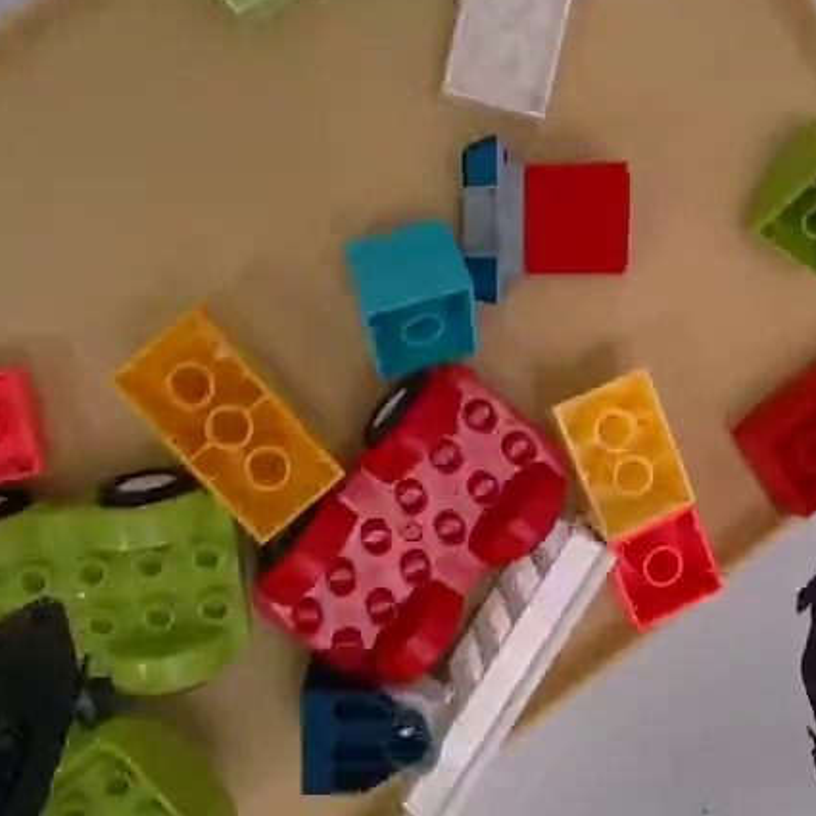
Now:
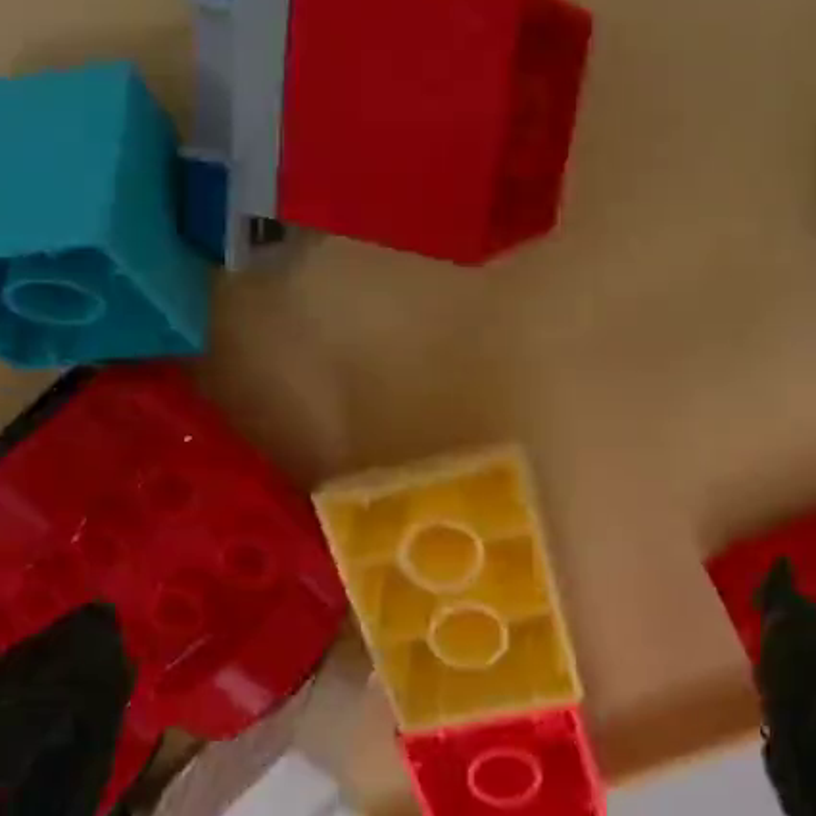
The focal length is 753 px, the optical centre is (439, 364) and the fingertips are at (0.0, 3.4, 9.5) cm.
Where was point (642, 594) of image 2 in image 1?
[701, 464]
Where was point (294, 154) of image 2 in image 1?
[531, 245]
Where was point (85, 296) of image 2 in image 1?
[438, 324]
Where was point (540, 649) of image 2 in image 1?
[668, 479]
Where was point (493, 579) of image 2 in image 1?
[641, 441]
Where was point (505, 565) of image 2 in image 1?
[645, 433]
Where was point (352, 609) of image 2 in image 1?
[576, 470]
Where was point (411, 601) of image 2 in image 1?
[602, 461]
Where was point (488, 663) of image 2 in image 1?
[644, 490]
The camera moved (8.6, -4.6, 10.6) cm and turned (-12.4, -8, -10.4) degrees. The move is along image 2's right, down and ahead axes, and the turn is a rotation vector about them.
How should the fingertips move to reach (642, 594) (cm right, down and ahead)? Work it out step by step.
Match in image 1: (701, 464)
Lens distortion: small
Without the rotation = (701, 464) rotated by (12.4, 8, 10.4) degrees = (812, 360)
Parallax in y = 360 - 594 = -234 px
Pixels from centre = 360 - 364 = -4 px
Depth = (focal length * move down - pixels from centre * move ahead) / parallax = (753 * (-4.6) - (-4) * 10.6) / (-234) = (-3463.8 - (-42.4)) / (-234) = -3421.4 / (-234) = 14.6 cm
Right of the camera = (x - centre x) * depth / focal length = (642 - 439) * 14.6 / 753 = 3.9 cm
Down from the camera = (y - centre y) * depth / focal length = (594 - 364) * 14.6 / 753 = 4.5 cm
From the fingertips = (right, down, depth) - fingertips = (3.9, 4.5, 14.6) - (0.0, 3.4, 9.5) = (3.9, 1.1, 5.1) cm
Would the fingertips close on that exact spot? no
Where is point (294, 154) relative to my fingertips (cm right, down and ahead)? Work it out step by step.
Match in image 1: (531, 245)
Lens distortion: small
Without the rotation = (531, 245) rotated by (12.4, 8, 10.4) degrees = (687, 94)
Parallax in x = 687 - 294 = 393 px
Pixels from centre = 687 - 439 = 248 px
Depth = (focal length * move right - pixels from centre * move ahead) / parallax = (753 * 8.6 - 248 * 10.6) / 393 = (6475.8 - 2628.8) / 393 = 3847 / 393 = 9.8 cm
Right of the camera = (x - centre x) * depth / focal length = (294 - 439) * 9.8 / 753 = -1.9 cm
Down from the camera = (y - centre y) * depth / focal length = (154 - 364) * 9.8 / 753 = -2.7 cm
From the fingertips = (right, down, depth) - fingertips = (-1.9, -2.7, 9.8) - (0.0, 3.4, 9.5) = (-1.9, -6.1, 0.3) cm
Would the fingertips close on that exact spot? no
